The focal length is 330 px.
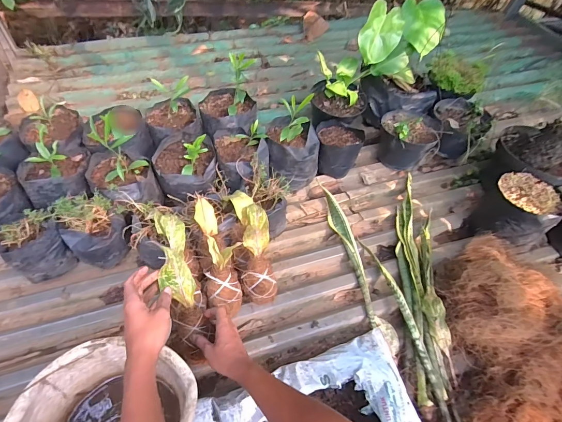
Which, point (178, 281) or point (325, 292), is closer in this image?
point (178, 281)

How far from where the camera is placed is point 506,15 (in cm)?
170.6

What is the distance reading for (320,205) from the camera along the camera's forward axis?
923 millimetres

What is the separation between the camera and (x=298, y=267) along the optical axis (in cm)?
80.6

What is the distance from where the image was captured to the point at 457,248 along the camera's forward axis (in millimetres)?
826

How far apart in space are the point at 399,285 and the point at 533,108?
38.95 inches

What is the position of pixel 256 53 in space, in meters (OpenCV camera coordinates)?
(-0.100, -0.631, 1.357)

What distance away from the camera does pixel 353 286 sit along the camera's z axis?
30.32 inches

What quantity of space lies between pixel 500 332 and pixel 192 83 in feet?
3.787

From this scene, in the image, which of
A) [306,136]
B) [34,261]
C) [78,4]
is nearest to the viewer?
[34,261]

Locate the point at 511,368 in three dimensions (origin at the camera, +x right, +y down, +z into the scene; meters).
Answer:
(0.428, 0.295, 0.611)

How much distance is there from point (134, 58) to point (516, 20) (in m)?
1.758

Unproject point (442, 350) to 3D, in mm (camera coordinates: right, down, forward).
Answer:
(334, 291, 676)

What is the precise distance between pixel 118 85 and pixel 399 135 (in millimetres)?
950

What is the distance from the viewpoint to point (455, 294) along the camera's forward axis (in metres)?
0.693

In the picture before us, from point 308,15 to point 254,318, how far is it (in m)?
1.308

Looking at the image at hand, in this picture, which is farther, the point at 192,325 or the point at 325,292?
the point at 325,292

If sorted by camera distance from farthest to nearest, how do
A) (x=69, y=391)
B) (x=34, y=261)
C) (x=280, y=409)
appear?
1. (x=34, y=261)
2. (x=69, y=391)
3. (x=280, y=409)

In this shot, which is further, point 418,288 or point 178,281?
point 418,288

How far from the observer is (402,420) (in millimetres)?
565

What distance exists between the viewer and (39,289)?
27.71 inches

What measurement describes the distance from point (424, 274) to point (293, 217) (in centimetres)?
34.8

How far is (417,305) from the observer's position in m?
0.727
